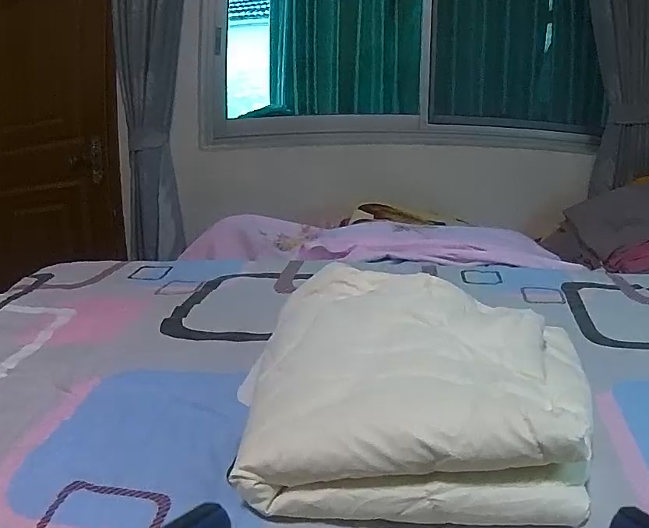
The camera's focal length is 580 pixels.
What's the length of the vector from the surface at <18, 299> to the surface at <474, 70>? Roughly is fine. Just about 1.8 m.
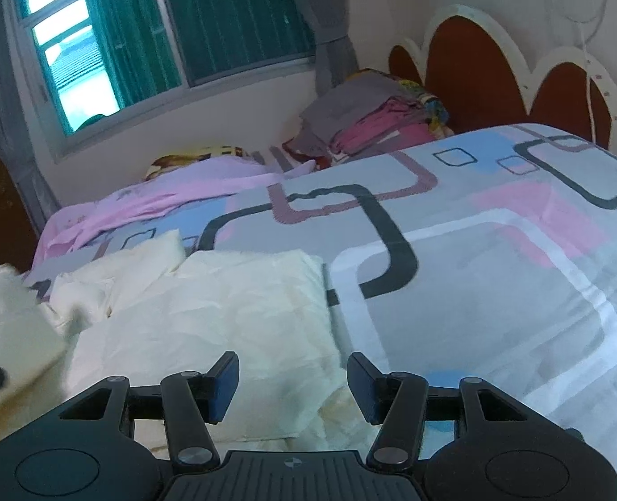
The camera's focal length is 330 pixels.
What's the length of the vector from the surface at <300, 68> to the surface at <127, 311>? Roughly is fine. Just about 1.7 m.
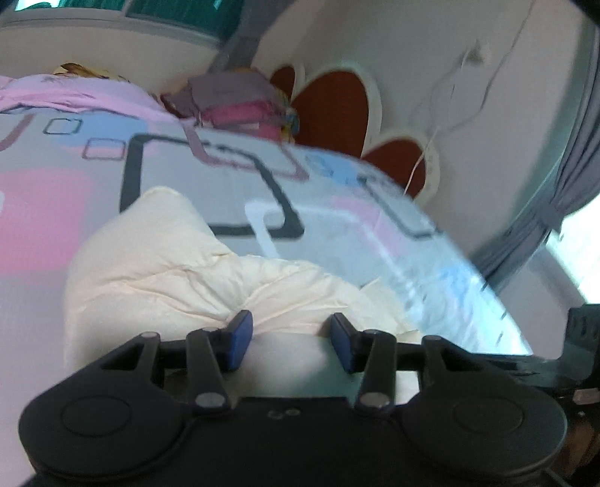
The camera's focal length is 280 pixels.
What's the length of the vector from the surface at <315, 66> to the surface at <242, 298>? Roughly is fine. Just about 1.7 m.
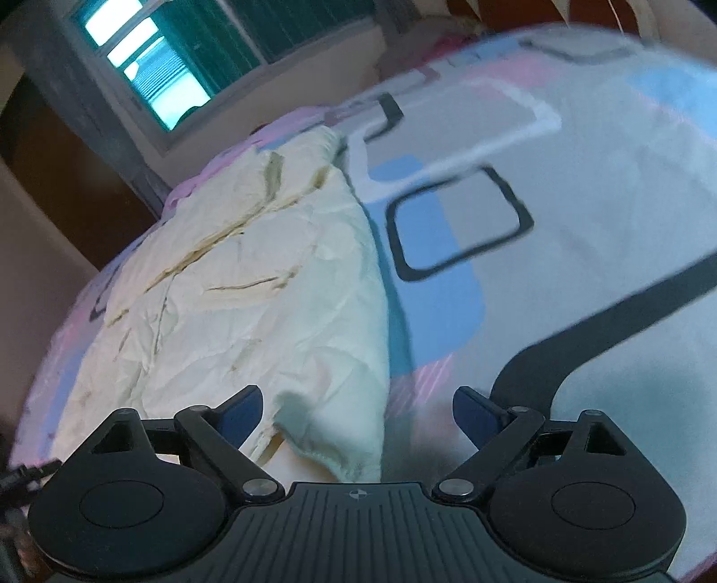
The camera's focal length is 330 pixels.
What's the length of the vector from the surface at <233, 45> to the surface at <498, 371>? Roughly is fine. Just about 2.1 m.
